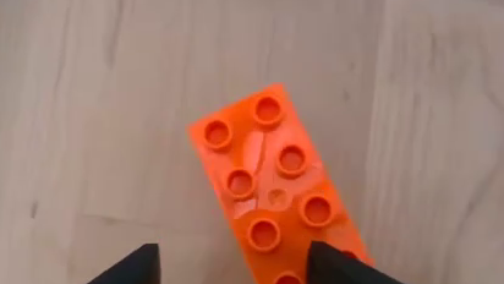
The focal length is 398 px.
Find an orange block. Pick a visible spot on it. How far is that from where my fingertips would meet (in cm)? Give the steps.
Where the fingertips would meet: pixel (234, 268), depth ≈ 11.0 cm
Orange block: pixel (283, 203), depth ≈ 10.8 cm
Ahead = object depth - fingertip depth = 10.8 - 11.0 = -0.2 cm
Right of the fingertips ≈ 1.3 cm
Down from the fingertips ≈ -1.8 cm
Distance = √(ahead² + right² + down²) = √((-0.2)² + 1.3² + (-1.8)²) = 2.2 cm
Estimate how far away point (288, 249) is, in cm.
10.7
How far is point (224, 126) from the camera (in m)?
0.114
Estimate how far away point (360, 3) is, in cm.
13.3
